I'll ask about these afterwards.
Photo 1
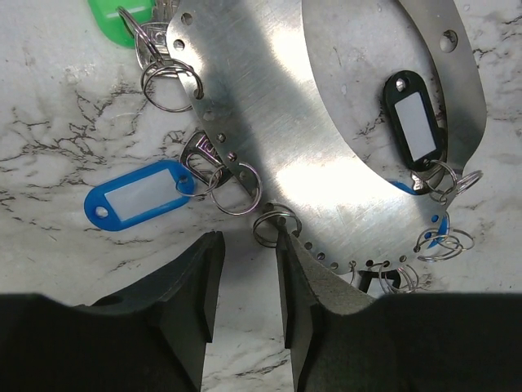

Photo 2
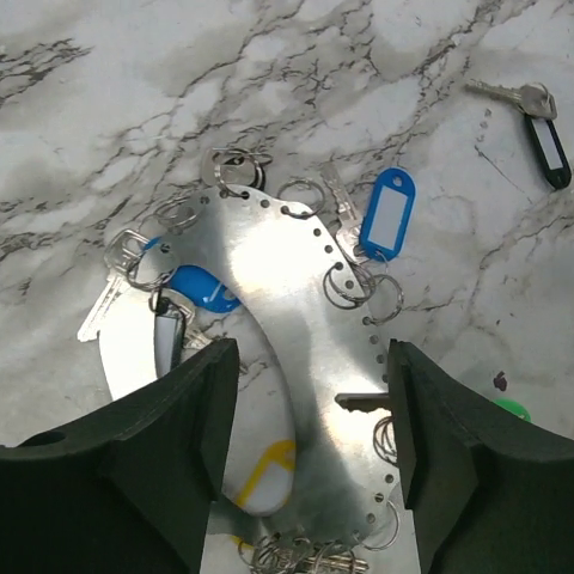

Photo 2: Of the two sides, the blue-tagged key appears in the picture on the right.
